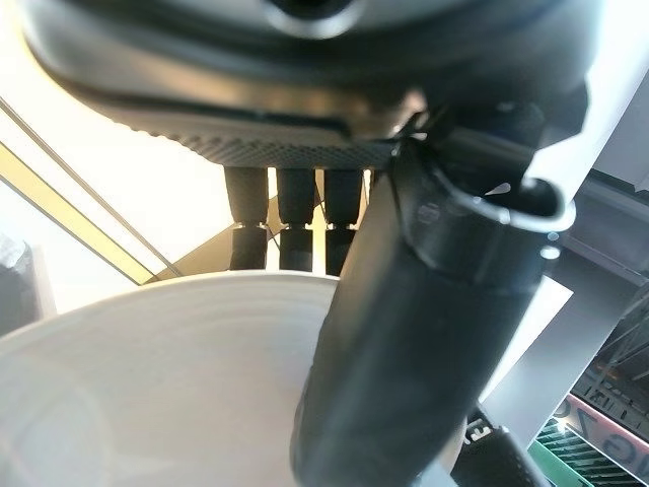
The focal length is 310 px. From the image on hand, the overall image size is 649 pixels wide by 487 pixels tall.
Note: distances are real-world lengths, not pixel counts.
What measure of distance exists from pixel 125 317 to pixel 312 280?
60 millimetres

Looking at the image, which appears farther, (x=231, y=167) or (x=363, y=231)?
(x=231, y=167)

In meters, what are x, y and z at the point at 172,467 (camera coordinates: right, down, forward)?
(-0.065, 0.081, 0.121)

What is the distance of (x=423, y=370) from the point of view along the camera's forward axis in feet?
0.213

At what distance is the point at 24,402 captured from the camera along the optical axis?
98 millimetres

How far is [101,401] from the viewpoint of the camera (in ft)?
0.351

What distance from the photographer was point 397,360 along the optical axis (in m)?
0.064

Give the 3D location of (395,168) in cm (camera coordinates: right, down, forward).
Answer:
(1.0, -1.6, 5.7)

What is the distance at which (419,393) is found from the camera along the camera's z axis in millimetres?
68

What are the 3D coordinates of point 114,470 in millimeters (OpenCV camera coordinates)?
(-83, 78, 114)

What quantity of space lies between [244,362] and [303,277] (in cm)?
4.0

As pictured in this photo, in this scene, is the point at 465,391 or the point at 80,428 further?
the point at 80,428

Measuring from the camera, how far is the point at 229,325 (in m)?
0.103

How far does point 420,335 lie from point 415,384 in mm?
13

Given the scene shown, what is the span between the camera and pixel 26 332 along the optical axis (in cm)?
9.4

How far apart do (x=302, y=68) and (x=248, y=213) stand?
89 mm

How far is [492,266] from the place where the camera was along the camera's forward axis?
0.171 ft

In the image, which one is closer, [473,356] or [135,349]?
[473,356]

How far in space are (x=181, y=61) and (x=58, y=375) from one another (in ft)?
0.359

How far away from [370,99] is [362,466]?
0.284 ft

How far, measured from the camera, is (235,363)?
0.110m
